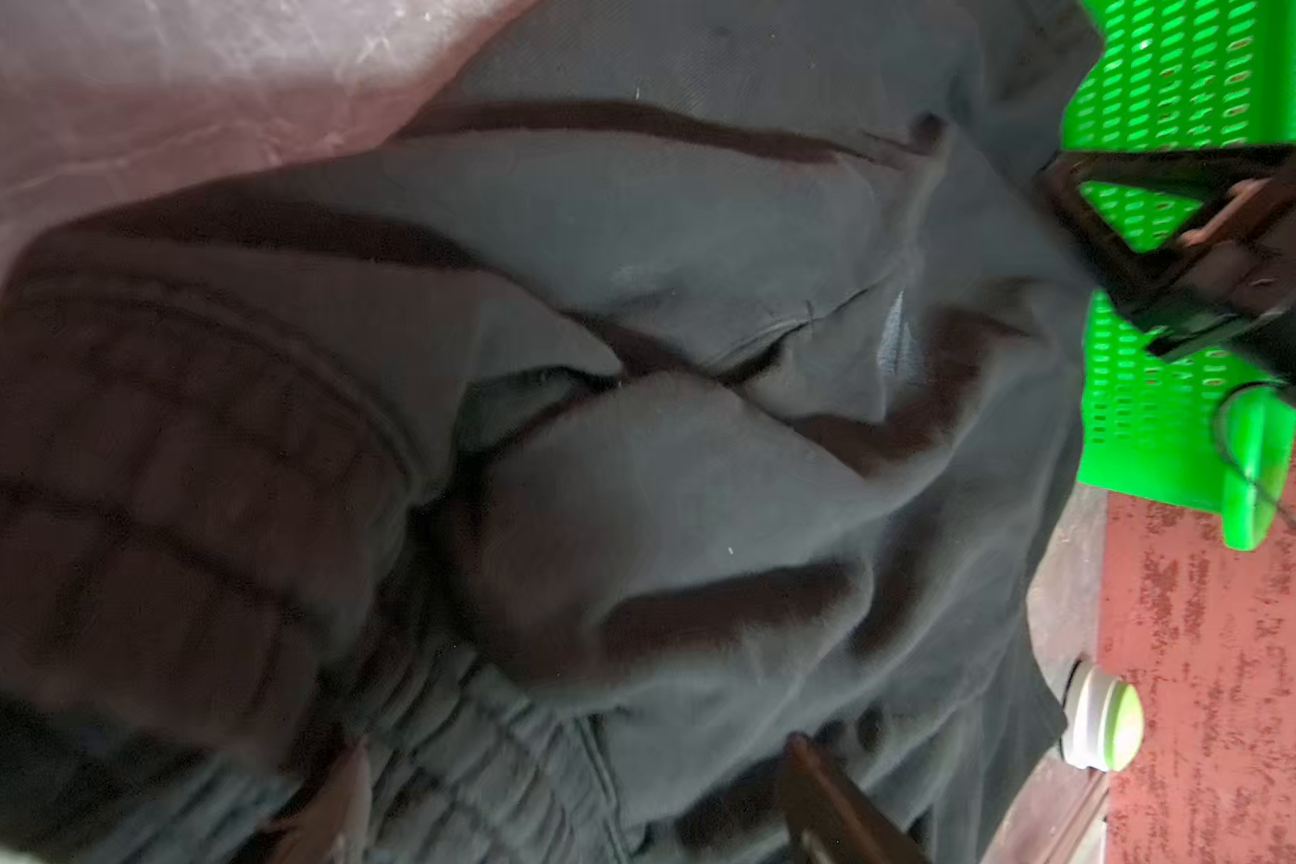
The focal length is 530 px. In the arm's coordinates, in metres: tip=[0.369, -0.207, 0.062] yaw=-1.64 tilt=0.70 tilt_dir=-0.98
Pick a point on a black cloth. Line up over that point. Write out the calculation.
Black cloth: at (677, 317)
Where the gripper would land: (510, 715)
Error right in the picture ≈ 0.052 m
Error up in the picture ≈ 0.086 m
Picture right, in the arm's axes = (cos(yaw), sin(yaw)) = (cos(-1.64), sin(-1.64)) = (-0.069, -0.998)
Picture up, in the arm's axes = (-sin(yaw), cos(yaw)) = (0.998, -0.069)
Move = error right * picture right + error up * picture up = 0.052 * (-0.069, -0.998) + 0.086 * (0.998, -0.069) = (0.082, -0.058) m
Target = tip + move = (0.369, -0.207) + (0.082, -0.058) = (0.451, -0.265) m
Length of the move = sqrt(0.082^2 + (-0.058)^2) = 0.100 m
Already lined up (within 0.02 m)? 0.100 >= 0.02, so no
